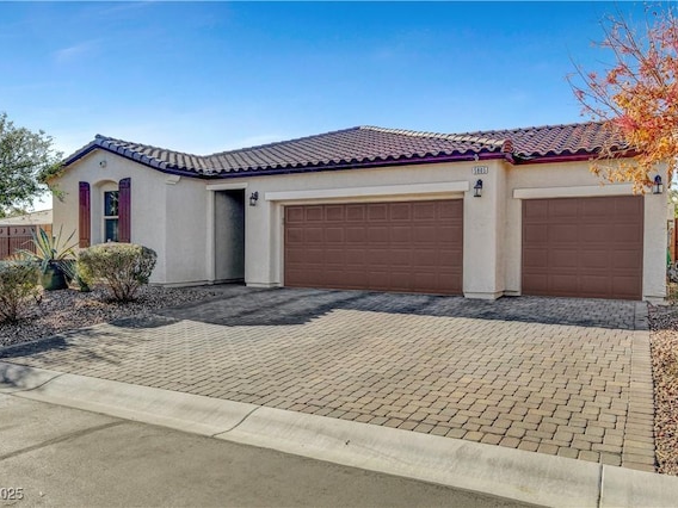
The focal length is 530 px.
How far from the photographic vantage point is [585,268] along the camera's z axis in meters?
12.8

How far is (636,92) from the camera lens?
7603 mm

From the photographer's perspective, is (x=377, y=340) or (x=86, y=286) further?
(x=86, y=286)

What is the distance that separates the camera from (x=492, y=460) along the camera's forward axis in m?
4.35

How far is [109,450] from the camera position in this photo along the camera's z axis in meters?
4.71

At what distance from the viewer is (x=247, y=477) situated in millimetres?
4170

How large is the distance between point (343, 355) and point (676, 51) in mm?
6326

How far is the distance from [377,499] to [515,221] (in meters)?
10.8

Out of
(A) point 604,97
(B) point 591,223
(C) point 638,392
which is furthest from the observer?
(B) point 591,223

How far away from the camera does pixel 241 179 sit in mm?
16072

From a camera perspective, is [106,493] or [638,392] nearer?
[106,493]

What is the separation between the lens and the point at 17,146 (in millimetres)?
15066

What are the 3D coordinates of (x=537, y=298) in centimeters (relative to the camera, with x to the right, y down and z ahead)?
(481, 108, 1292)

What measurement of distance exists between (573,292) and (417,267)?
3819 mm

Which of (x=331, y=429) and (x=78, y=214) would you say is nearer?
(x=331, y=429)

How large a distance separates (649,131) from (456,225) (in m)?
6.20

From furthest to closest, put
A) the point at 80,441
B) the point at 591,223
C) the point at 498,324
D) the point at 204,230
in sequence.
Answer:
the point at 204,230 → the point at 591,223 → the point at 498,324 → the point at 80,441

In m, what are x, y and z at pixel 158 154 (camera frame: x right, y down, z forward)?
(-5.56, -3.07, 16.39)

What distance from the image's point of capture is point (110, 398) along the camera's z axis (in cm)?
627

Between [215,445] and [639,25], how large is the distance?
8085 millimetres

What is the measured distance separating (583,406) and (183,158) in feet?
49.4

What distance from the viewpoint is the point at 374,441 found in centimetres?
481

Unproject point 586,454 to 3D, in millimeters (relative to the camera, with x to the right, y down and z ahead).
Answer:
(2026, 1645, 4368)
